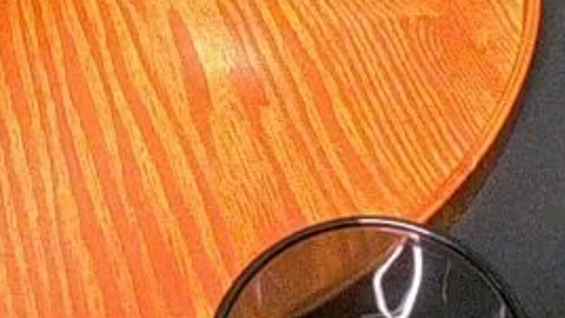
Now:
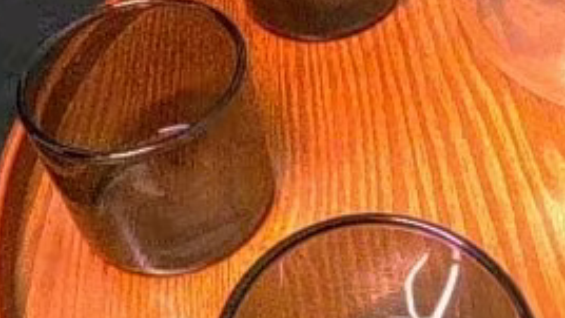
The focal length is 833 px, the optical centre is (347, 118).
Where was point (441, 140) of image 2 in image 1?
out of view
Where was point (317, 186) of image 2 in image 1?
out of view
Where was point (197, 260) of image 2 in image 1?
out of view
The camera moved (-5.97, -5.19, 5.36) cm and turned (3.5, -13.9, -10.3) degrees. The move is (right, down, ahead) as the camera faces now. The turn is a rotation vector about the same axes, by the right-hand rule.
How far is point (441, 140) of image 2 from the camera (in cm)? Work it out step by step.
Same point in image 1: out of view, so can't triangulate
Depth by eye ≈ 28.5 cm
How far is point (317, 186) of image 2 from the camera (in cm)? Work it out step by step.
Same point in image 1: out of view, so can't triangulate
Depth by eye ≈ 27.6 cm
